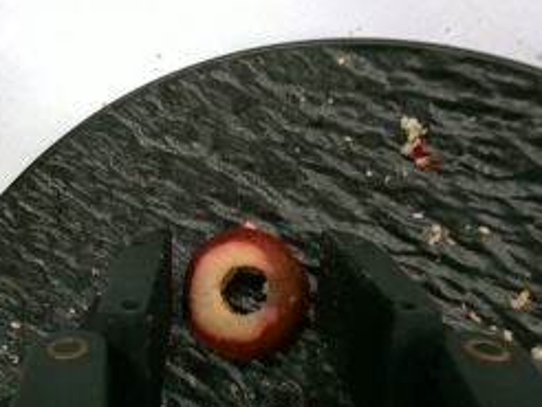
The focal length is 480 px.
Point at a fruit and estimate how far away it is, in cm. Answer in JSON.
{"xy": [245, 335], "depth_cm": 10.2}
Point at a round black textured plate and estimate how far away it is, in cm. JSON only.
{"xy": [258, 139], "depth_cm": 12.0}
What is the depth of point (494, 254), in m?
0.105
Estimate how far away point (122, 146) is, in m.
0.126
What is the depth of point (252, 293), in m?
0.106
